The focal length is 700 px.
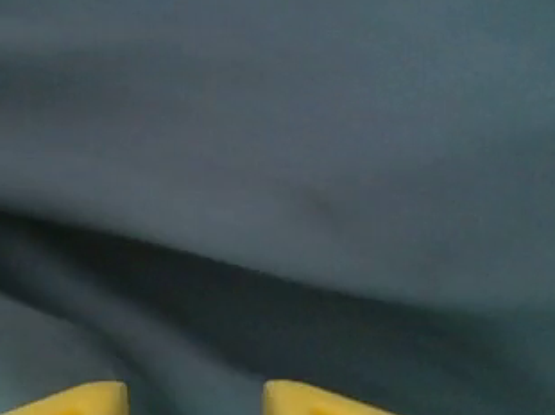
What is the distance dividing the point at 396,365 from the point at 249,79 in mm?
113

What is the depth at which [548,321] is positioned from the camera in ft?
0.679

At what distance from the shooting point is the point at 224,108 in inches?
10.11

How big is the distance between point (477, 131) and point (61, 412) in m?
0.179

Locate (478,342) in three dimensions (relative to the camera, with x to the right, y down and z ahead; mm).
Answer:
(58, 39, 216)

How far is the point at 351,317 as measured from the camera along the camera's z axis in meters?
0.231

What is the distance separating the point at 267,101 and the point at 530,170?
0.302 ft

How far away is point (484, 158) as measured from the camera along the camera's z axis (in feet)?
0.743

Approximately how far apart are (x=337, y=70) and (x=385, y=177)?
1.81 inches

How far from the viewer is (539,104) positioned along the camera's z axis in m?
0.224

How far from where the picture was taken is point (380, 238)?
0.760 feet

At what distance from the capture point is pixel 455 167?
0.229m

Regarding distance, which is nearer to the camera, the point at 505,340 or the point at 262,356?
the point at 505,340

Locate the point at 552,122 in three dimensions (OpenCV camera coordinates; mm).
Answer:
(82, -26, 220)

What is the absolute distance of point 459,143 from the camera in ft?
0.756

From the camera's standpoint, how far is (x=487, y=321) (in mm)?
215

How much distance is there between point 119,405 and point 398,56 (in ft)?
0.625

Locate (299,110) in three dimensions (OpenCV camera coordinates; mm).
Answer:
(8, -35, 253)

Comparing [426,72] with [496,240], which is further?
[426,72]

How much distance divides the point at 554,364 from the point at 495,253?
0.034 metres
